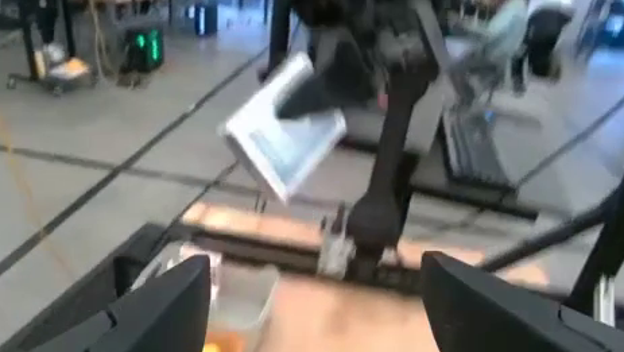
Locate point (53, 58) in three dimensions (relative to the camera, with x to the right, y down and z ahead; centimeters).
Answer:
(-255.4, -116.2, 411.9)

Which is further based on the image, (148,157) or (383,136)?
(148,157)

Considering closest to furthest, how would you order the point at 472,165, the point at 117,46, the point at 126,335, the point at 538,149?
1. the point at 126,335
2. the point at 472,165
3. the point at 538,149
4. the point at 117,46

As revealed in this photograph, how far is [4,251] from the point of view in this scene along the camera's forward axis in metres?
1.97

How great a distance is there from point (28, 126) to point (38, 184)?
99.5 centimetres

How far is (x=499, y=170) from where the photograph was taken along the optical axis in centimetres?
107.0

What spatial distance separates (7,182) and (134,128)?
1096 millimetres

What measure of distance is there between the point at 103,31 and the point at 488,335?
5.17 metres

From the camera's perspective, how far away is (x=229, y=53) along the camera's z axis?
18.614 feet

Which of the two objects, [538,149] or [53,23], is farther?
[53,23]

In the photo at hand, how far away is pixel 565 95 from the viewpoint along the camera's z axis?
15.345 feet

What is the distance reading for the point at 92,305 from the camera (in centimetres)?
101.1

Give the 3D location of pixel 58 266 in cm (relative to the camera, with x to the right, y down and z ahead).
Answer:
(-118.6, 42.2, 192.6)

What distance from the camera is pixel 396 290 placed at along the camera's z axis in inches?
30.83

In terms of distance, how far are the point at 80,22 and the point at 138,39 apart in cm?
59.4

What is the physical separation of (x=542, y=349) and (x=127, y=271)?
77.0 centimetres

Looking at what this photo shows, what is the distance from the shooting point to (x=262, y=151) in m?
0.30

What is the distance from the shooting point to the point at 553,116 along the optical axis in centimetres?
417.6

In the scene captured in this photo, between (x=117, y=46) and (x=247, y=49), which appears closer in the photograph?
(x=117, y=46)

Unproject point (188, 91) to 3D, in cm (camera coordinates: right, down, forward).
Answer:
(-126.5, -86.3, 437.9)

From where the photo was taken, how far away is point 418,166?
1.11 meters

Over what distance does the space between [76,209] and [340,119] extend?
243.0 centimetres

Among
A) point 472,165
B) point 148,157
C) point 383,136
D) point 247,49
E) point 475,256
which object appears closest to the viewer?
point 383,136
